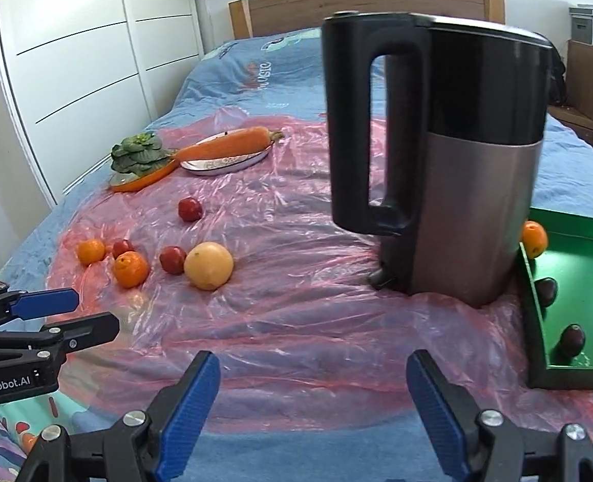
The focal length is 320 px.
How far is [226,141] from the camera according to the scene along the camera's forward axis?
556 mm

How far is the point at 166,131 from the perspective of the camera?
0.731m

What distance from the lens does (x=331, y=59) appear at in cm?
15.1

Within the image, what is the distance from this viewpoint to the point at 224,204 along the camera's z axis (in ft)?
1.408

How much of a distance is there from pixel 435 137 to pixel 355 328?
0.513 ft

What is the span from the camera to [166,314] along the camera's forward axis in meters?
0.295

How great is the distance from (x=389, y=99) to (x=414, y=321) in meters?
0.167

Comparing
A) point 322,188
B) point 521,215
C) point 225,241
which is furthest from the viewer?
point 322,188

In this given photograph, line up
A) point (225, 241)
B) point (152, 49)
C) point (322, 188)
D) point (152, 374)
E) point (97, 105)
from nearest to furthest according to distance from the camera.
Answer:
1. point (152, 374)
2. point (225, 241)
3. point (322, 188)
4. point (97, 105)
5. point (152, 49)

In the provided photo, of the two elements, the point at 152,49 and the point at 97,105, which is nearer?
the point at 97,105

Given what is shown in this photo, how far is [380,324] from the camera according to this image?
9.34 inches

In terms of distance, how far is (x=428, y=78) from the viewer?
16.3 cm

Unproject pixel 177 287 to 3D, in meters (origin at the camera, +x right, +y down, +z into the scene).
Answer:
(-0.132, 0.049, 0.329)

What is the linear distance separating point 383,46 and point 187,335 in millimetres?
272

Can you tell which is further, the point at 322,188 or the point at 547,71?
the point at 322,188

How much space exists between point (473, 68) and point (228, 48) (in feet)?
4.966

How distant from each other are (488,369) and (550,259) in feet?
0.594

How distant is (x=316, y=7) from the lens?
1.420 meters

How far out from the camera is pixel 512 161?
0.171m

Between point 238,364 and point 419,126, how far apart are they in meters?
0.222

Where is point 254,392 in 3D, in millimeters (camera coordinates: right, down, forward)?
(-33, 114, 218)

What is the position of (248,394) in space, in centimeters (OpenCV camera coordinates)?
(-3.8, 11.5, 21.7)

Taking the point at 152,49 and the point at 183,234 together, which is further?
the point at 152,49
